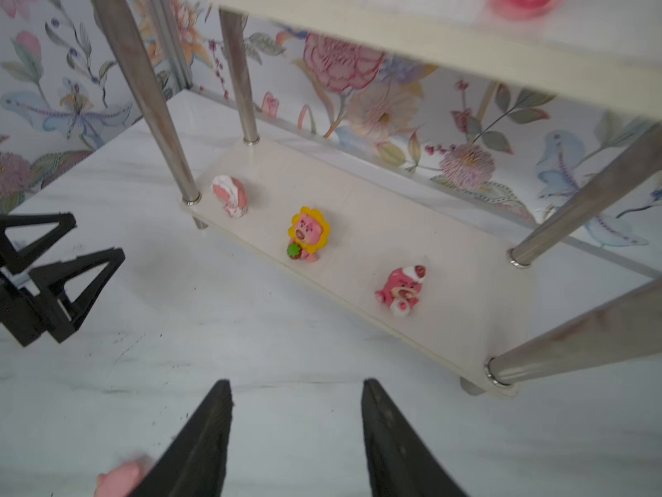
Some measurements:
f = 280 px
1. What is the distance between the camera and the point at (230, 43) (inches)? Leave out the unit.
14.1
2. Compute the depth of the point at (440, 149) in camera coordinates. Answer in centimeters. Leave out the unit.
56.8
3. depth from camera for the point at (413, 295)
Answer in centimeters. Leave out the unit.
32.9
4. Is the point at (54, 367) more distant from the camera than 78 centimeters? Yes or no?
No.
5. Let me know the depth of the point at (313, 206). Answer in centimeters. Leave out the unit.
43.5
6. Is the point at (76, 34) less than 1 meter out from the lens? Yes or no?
Yes.
